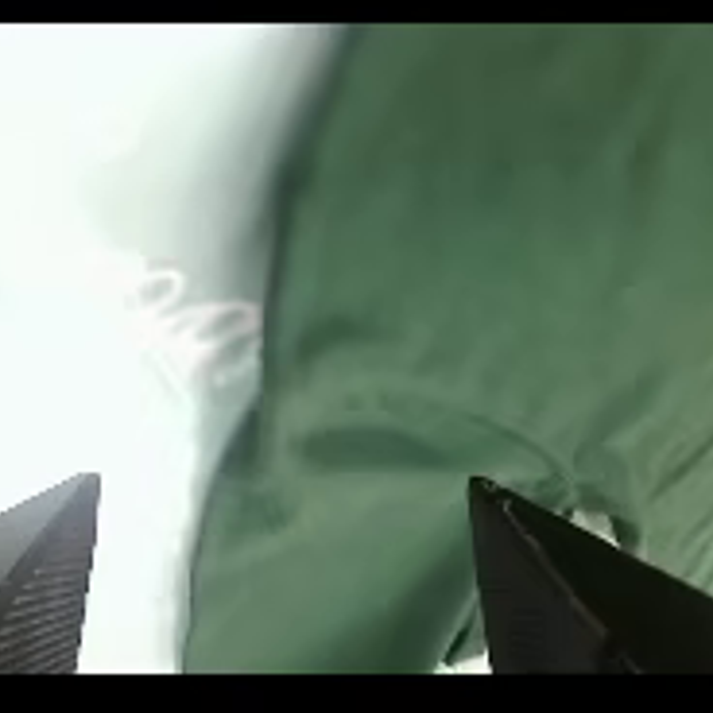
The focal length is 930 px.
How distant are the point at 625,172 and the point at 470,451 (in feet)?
0.34

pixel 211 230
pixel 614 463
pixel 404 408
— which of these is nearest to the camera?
pixel 211 230

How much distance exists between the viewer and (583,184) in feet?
0.81

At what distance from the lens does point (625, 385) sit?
0.34 m

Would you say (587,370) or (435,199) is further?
(587,370)

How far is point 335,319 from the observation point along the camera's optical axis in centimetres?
22.6

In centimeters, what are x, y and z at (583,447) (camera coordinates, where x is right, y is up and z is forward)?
(8.4, -3.4, 35.1)

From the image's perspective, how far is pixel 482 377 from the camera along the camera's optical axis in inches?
11.01

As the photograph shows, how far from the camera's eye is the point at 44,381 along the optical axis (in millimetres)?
188

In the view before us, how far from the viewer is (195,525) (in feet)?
0.83

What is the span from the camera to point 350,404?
0.25 meters

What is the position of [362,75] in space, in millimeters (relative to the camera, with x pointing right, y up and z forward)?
(1, 55, 183)

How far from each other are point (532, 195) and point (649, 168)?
42 mm

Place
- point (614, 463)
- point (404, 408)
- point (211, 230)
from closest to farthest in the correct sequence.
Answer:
point (211, 230), point (404, 408), point (614, 463)

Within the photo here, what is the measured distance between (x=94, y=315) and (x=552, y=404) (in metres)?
0.18

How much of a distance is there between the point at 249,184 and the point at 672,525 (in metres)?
0.36

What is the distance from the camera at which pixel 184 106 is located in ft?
0.54

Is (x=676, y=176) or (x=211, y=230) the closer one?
(x=211, y=230)

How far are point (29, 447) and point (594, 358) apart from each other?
0.616ft

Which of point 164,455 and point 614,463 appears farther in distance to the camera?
point 614,463

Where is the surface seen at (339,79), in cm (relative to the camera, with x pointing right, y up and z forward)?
(-0.3, 5.4, 18.1)

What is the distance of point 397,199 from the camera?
0.21m
